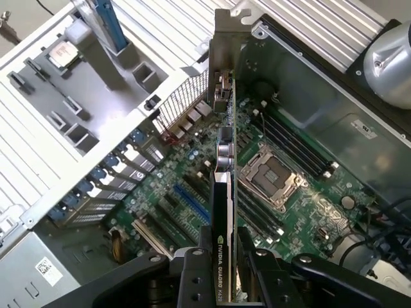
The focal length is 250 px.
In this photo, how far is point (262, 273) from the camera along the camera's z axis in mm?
95

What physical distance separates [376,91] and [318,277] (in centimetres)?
45.4

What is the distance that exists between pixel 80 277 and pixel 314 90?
0.330 meters

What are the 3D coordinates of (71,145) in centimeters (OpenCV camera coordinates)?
(-23.3, -2.0, 43.7)

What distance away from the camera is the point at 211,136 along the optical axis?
414 millimetres

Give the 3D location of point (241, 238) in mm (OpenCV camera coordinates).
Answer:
(20, 45, 138)

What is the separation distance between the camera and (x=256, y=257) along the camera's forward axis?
112 mm

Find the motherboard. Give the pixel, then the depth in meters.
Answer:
(301,208), 0.390 meters

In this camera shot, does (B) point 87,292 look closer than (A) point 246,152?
Yes

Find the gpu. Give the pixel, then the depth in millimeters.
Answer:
(221, 192), 154 millimeters

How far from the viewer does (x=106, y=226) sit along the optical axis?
0.388 metres

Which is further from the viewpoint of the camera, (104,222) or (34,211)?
(104,222)

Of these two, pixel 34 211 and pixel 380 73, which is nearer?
pixel 34 211

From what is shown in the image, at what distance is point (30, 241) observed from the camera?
0.801 feet

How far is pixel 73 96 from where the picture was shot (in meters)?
0.450

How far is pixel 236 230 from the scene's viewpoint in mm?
147

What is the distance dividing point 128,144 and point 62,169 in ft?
0.665

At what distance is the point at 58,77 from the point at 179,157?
0.272 meters

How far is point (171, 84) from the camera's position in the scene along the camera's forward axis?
274 millimetres
